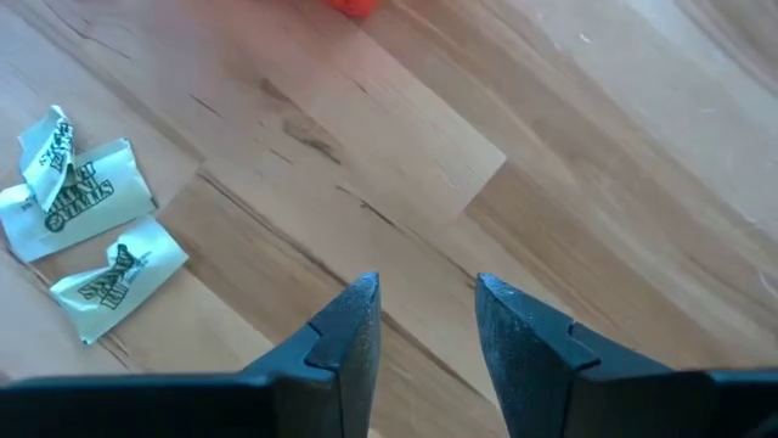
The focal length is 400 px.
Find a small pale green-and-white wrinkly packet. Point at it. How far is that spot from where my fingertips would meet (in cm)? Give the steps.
Where the fingertips would meet: pixel (434, 287), depth ≈ 10.9 cm
Small pale green-and-white wrinkly packet: pixel (101, 293), depth ≈ 17.5 cm
Forward = object depth - fingertip depth = 17.5 - 10.9 = 6.6 cm
Right of the fingertips ≈ -14.2 cm
Down from the fingertips ≈ 1.4 cm
Straight-line distance = √(forward² + right² + down²) = √(6.6² + (-14.2)² + 1.4²) = 15.7 cm
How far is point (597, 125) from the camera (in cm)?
17.8
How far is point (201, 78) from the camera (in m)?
0.178
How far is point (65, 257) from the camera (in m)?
0.179
